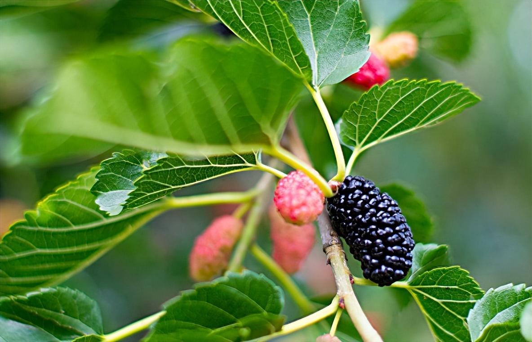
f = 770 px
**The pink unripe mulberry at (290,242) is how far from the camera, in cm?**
21.1 cm.

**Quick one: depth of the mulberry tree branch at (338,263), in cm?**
15.0 cm.

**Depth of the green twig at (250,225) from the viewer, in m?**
0.205 m.

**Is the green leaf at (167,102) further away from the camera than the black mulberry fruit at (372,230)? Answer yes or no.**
No.

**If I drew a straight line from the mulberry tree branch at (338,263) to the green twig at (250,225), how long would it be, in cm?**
5.9 cm.

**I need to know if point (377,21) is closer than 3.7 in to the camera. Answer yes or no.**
No.

